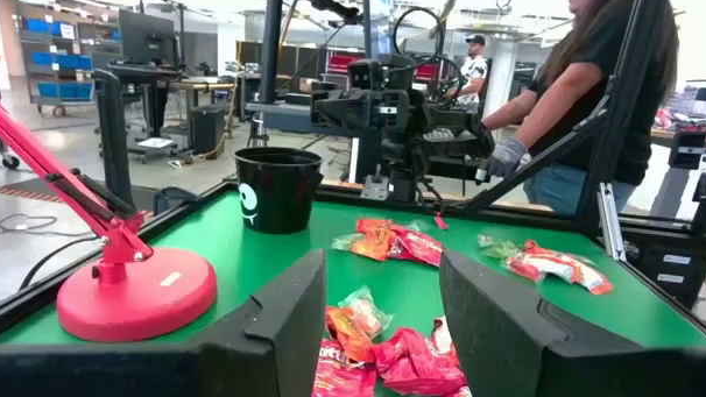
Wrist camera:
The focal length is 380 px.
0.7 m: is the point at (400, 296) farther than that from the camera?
no
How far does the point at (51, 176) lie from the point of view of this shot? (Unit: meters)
0.349 m
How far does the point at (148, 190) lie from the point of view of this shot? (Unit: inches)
125.3 in
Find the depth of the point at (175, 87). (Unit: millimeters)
4373 mm
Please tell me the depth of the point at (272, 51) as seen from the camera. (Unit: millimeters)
1126 mm
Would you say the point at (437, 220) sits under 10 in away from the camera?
no
